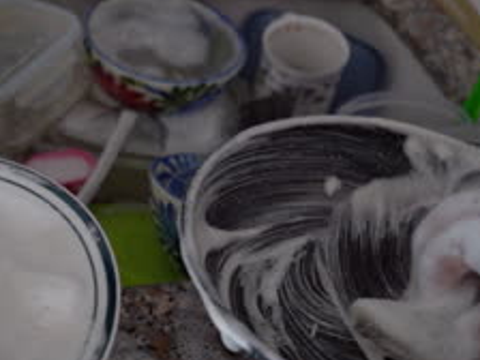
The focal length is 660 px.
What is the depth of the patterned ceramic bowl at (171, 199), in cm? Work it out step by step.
Edges: (200, 154), (177, 262)
Real size ~ 9.5 cm
Size in the image = sqrt((200 - 177)**2 + (262 - 154)**2) = 110 px
Depth = focal length * real size / size in the image = 660 * 9.5 / 110 = 57.0 cm
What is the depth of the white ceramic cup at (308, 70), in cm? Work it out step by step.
Edges: (328, 22), (292, 114)
Real size ~ 11.5 cm
Size in the image = sqrt((328 - 292)**2 + (114 - 22)**2) = 99 px
Depth = focal length * real size / size in the image = 660 * 11.5 / 99 = 76.7 cm
